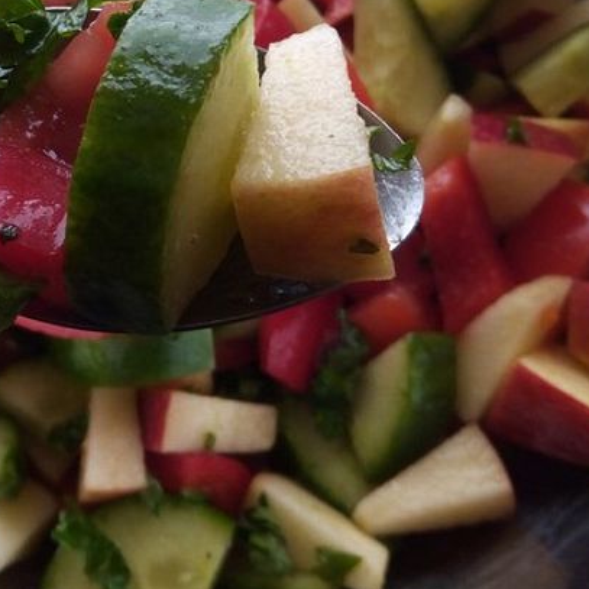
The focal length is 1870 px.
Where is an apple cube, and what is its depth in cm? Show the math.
Pixel: (310, 171)
Edges: (295, 35), (321, 281)
Apparent size = √((321 − 295)² + (281 − 35)²) = 247 px
Real size ≈ 2.6 cm
Depth = focal length × real size / apparent size = 1870 × 2.6 / 247 = 19.7 cm
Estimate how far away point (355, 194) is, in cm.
19.7
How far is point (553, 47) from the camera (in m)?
0.265
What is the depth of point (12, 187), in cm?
20.2
